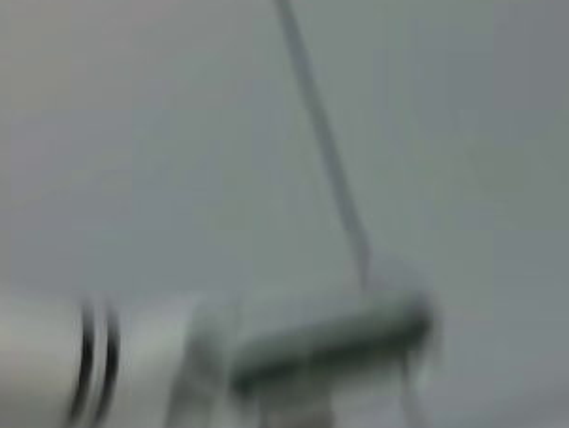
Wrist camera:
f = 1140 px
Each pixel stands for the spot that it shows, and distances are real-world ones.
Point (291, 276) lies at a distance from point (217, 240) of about sixty-one millimetres.
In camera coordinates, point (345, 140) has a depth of eight hundred thirty-five millimetres.
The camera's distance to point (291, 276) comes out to eight hundred forty-nine millimetres.
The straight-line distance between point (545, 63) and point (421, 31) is ninety-seven millimetres.
